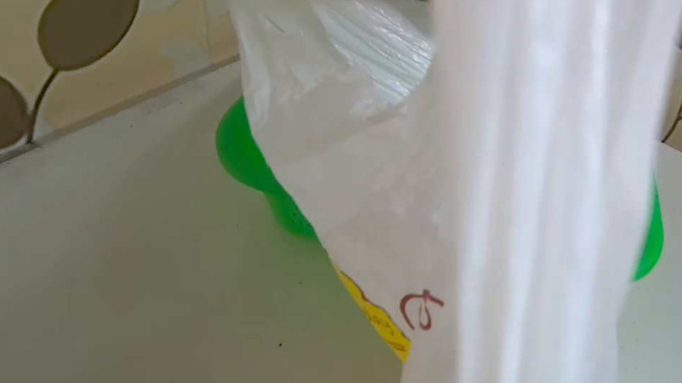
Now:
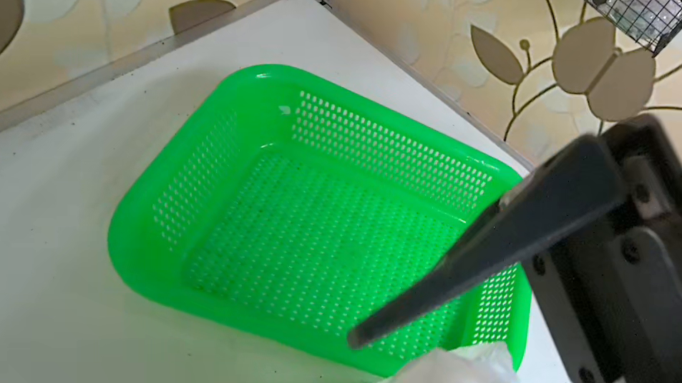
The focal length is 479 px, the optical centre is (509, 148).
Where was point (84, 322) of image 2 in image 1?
[196, 258]
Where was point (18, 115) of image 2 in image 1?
[135, 101]
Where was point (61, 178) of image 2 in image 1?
[172, 145]
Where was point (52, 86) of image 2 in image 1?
[163, 82]
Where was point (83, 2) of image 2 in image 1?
out of view
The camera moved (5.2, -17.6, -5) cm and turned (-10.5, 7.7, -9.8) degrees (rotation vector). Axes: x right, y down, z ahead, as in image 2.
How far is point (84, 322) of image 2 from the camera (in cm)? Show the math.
Match in image 1: (196, 258)
Lens distortion: small, but non-square pixels can throw off triangulation
Depth by eye ≈ 41.4 cm
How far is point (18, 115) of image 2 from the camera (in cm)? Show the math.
Match in image 1: (135, 101)
Lens distortion: small
With the camera's turn undone = (135, 101) rotated by (10.5, -7.7, 9.8) degrees = (19, -85)
Shift in y = -85 - 115 = -200 px
Pixels from centre = -85 - 148 = -233 px
Depth = (focal length × move down - pixels from centre × move ahead) / shift = (479 × (-17.6) - (-233) × (-5)) / (-200) = (-8430.4 - 1165) / (-200) = -9595.4 / (-200) = 48.0 cm
